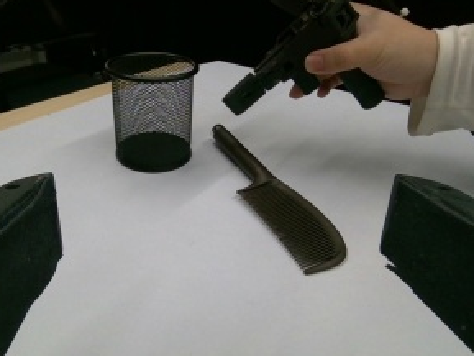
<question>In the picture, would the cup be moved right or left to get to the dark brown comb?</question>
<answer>Right.</answer>
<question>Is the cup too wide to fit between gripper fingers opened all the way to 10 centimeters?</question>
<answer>No.</answer>
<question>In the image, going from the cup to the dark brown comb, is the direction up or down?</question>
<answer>Down.</answer>
